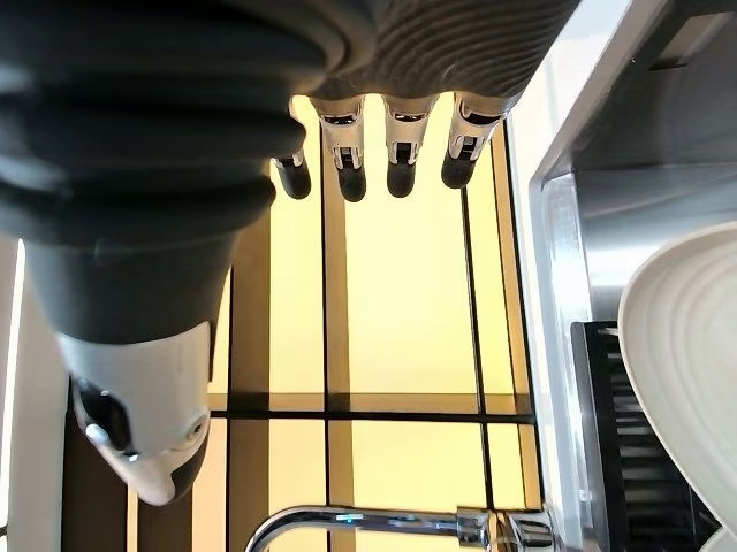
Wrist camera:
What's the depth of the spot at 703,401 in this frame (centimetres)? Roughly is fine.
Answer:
approximately 20cm
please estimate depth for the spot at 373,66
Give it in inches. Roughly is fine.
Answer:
approximately 3in
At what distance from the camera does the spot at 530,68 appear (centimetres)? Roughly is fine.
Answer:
approximately 8cm
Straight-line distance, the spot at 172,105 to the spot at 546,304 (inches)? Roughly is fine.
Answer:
approximately 18in
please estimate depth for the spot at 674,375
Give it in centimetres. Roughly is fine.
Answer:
approximately 20cm
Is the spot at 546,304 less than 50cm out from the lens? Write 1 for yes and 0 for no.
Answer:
1
